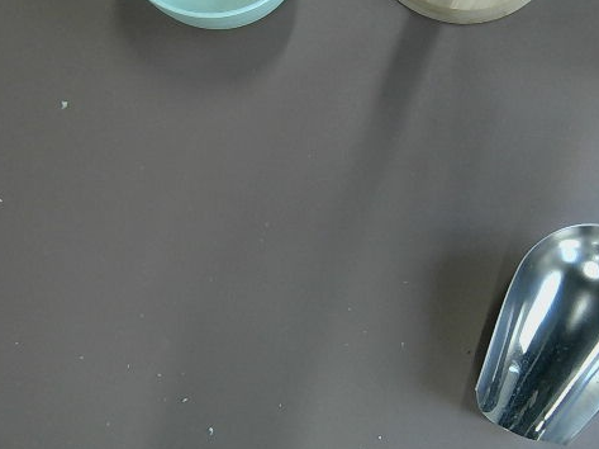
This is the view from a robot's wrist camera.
Could you figure out which of the spot at (594, 246) and the spot at (466, 90) is farther away? Use a full sentence. -> Of the spot at (594, 246) and the spot at (466, 90), the one farther from the camera is the spot at (466, 90).
how far is it the spot at (165, 151) to the spot at (72, 218)
Use a full sentence. -> The spot at (165, 151) and the spot at (72, 218) are 0.081m apart.
Compute the depth of the spot at (417, 192) in camera coordinates. Use a full sentence. -> The spot at (417, 192) is at a depth of 0.416m.
